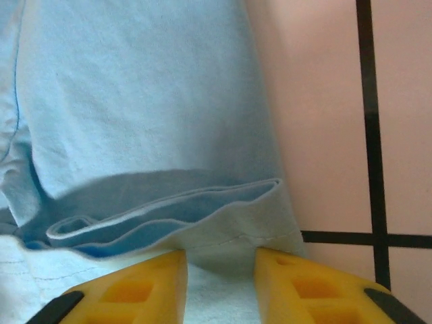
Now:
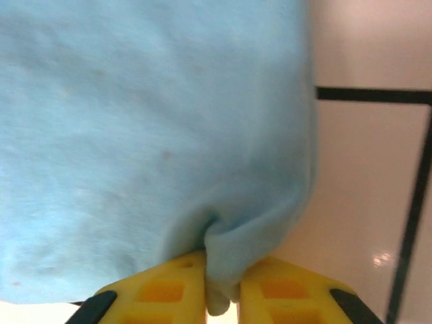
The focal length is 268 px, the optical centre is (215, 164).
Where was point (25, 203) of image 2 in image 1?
out of view
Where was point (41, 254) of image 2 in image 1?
out of view
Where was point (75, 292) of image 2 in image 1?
out of view
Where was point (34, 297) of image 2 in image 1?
out of view
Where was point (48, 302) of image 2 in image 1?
out of view
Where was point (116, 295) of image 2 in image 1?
on the gripper
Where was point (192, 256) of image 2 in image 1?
on the gripper
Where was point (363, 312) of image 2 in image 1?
on the gripper
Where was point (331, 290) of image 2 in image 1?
on the gripper
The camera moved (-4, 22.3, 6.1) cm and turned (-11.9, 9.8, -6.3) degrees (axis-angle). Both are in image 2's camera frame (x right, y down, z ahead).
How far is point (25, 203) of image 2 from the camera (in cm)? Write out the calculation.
In image 1: out of view, so can't triangulate
Depth ~ 10.0 cm
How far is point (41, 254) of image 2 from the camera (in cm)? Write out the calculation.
In image 1: out of view, so can't triangulate
Depth ~ 10.4 cm
